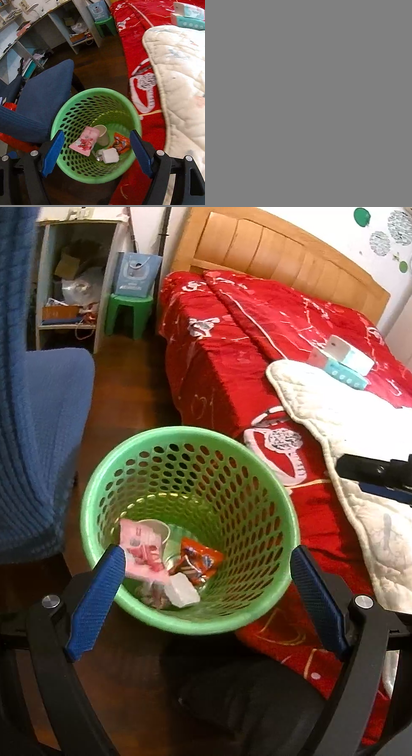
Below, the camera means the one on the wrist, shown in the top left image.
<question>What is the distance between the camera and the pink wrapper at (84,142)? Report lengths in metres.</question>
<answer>0.373 m</answer>
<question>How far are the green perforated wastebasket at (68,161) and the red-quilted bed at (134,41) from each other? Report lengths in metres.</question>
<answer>0.516 m</answer>
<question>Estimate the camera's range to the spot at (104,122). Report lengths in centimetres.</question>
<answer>50.8 cm</answer>
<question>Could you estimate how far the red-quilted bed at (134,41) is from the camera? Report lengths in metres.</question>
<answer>0.399 m</answer>
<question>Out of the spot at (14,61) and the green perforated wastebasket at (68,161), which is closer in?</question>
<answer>The green perforated wastebasket at (68,161)</answer>
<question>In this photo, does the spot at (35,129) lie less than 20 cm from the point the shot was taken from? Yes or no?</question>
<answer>No</answer>
